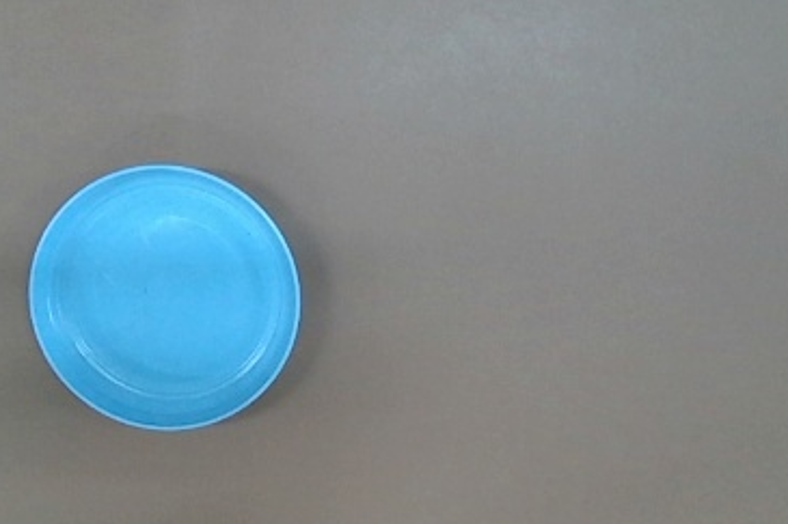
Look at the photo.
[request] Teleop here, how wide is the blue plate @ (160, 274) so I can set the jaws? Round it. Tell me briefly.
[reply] Maybe 20cm.
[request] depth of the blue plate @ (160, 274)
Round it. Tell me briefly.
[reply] Roughly 63cm from the viewpoint.
